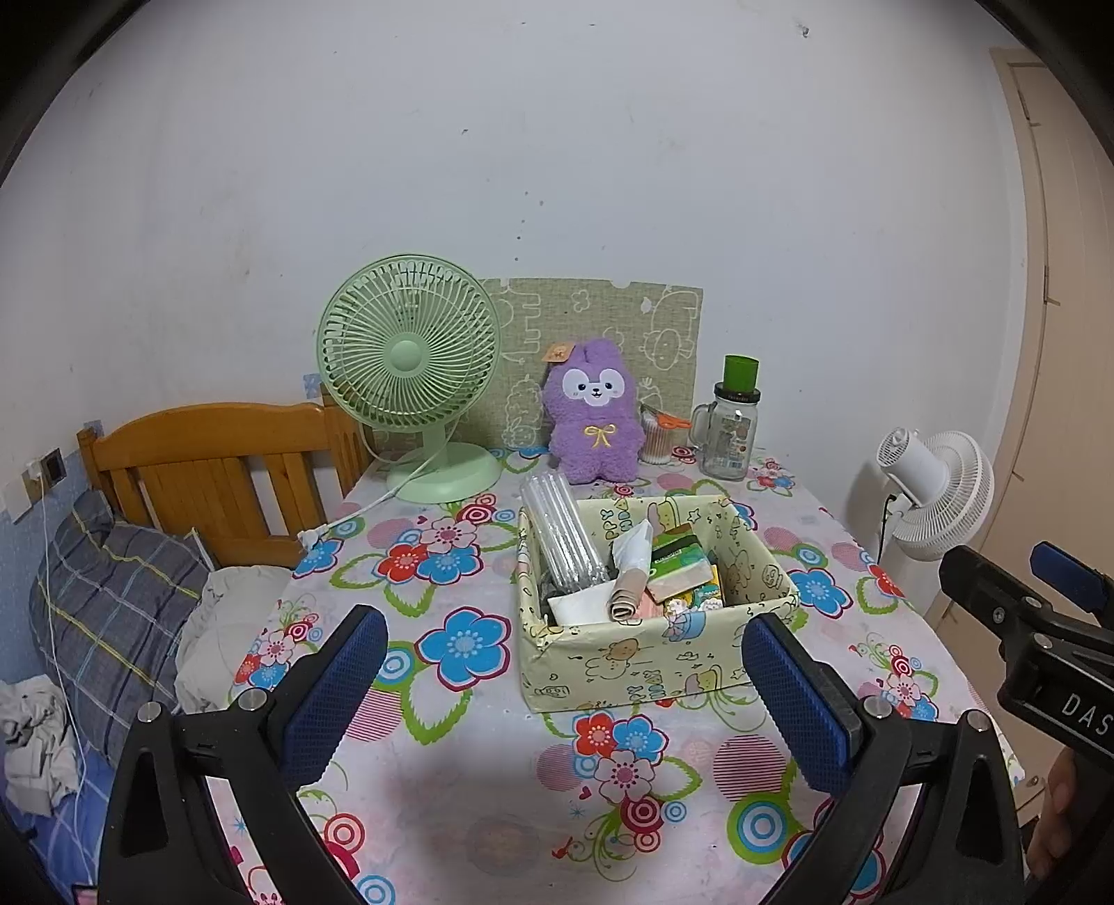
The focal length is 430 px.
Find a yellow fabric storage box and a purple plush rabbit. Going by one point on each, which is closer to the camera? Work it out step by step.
Yellow fabric storage box: pixel (647, 654), depth ≈ 26.0 cm
Purple plush rabbit: pixel (593, 421), depth ≈ 59.3 cm
Comparison: 26.0 < 59.3
Closer to the camera: yellow fabric storage box
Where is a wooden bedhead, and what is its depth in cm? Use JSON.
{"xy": [207, 466], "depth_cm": 65.9}
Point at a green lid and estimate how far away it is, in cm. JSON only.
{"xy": [741, 374], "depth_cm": 56.4}
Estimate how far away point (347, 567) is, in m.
0.432
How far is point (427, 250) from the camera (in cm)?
56.9
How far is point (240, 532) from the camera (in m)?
0.738
